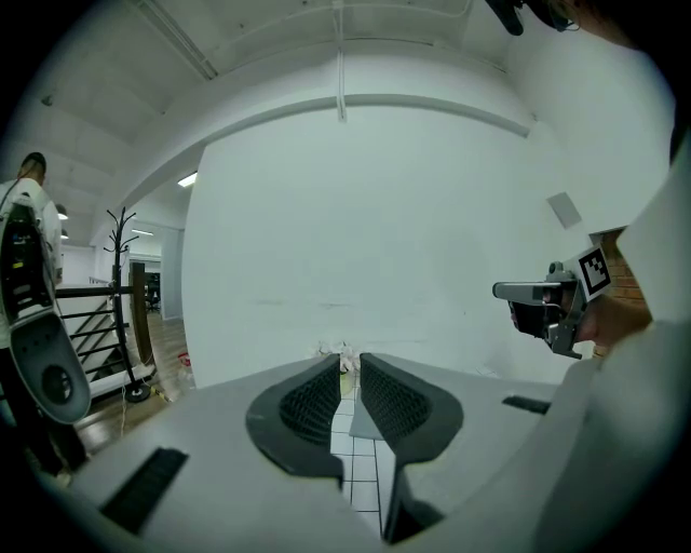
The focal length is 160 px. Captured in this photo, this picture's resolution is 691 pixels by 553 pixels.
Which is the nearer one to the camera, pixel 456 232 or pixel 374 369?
pixel 374 369

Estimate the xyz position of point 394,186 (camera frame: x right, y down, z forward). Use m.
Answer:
(0.213, -0.392, 0.654)

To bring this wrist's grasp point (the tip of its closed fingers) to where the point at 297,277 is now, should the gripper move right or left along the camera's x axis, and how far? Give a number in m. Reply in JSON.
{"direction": "left", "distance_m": 0.224}

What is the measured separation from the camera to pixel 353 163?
2.223 ft

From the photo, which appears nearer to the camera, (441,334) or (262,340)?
(441,334)

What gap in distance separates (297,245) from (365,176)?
43.9cm

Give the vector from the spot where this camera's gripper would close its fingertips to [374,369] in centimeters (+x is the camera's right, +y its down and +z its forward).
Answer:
(0.9, 0.5, -2.0)

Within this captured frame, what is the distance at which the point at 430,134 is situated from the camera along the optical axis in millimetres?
633

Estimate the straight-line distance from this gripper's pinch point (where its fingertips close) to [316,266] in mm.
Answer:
603

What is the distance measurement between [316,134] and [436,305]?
3.383 ft

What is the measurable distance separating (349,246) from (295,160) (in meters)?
0.55

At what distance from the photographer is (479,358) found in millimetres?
584

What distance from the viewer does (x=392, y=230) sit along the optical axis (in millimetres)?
654

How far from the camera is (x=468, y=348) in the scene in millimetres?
596

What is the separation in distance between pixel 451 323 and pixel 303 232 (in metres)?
0.76

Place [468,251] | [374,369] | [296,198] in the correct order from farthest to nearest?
1. [296,198]
2. [468,251]
3. [374,369]

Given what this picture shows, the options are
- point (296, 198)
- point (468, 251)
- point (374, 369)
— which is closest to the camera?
point (374, 369)

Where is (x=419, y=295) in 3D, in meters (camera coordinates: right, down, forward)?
(0.301, 0.085, 0.637)

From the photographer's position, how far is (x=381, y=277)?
0.66 metres

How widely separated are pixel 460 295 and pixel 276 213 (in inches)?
35.97

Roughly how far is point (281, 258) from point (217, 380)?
2.999 feet

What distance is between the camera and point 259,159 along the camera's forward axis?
74.5 cm

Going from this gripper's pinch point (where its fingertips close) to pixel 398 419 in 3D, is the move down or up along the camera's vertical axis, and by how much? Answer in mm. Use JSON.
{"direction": "down", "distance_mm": 21}

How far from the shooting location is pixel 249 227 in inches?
29.14

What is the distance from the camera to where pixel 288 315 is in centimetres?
70.2

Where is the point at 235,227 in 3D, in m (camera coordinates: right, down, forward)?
(-0.588, -0.253, 0.753)
